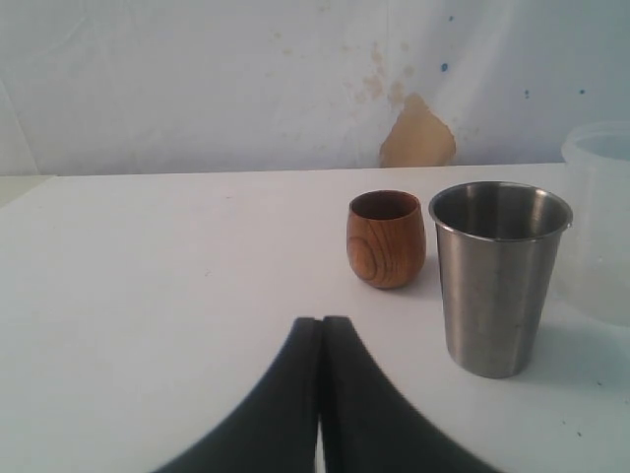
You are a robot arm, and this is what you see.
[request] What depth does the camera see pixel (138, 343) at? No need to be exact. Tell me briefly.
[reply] Approximately 42 centimeters.
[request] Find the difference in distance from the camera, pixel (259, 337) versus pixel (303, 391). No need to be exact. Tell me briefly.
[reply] Close to 33 centimeters.
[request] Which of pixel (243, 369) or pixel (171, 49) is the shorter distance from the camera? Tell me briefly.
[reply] Pixel (243, 369), I think.
